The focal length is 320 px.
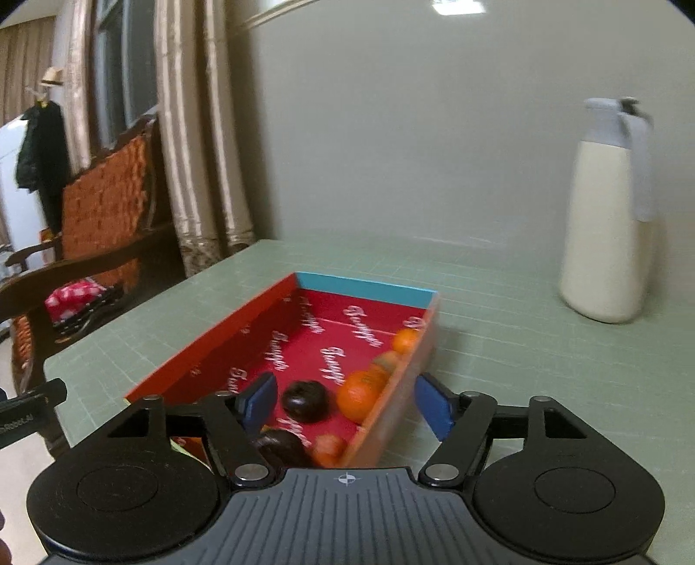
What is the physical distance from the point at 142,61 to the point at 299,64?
41.02 inches

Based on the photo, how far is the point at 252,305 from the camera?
309 mm

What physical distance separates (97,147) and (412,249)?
1.862 m

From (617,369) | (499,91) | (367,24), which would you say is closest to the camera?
(617,369)

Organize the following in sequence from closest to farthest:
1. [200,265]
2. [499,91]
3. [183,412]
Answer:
[183,412] → [499,91] → [200,265]

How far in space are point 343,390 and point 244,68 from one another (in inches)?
28.68

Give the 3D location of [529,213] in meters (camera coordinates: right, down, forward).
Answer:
(0.282, -0.132, 0.433)

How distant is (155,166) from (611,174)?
35.90 inches

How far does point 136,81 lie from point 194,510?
5.322 ft

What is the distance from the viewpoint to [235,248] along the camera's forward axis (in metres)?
0.696

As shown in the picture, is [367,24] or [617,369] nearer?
[617,369]

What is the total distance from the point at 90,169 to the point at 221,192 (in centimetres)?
105.5

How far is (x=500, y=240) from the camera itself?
0.477 metres

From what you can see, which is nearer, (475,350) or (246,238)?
(475,350)

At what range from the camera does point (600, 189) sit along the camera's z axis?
254 millimetres

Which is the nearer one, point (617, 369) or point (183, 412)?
point (183, 412)

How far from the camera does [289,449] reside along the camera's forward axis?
0.590ft

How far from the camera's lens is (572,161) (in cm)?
36.0

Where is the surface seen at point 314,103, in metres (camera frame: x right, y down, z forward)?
(-0.060, -0.376, 0.546)

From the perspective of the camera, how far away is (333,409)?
0.250 metres

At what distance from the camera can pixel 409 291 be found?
0.305 metres

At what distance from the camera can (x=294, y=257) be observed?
22.94 inches

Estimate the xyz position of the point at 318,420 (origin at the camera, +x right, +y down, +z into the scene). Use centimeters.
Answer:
(-2.1, 9.4, 24.0)
